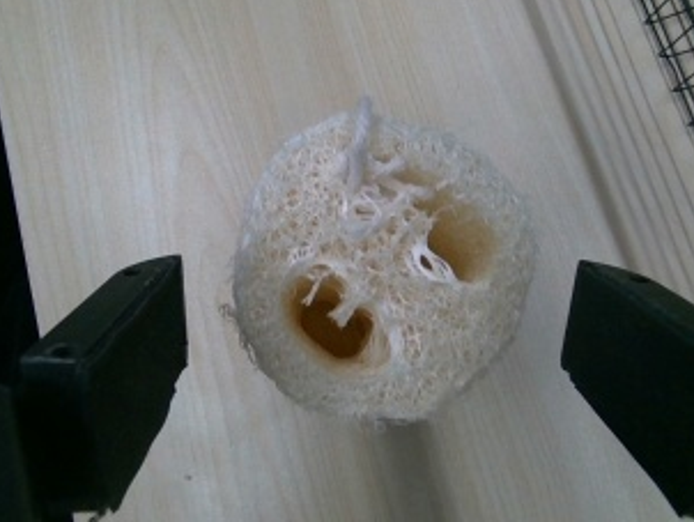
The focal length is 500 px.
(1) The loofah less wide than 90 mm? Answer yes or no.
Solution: Yes
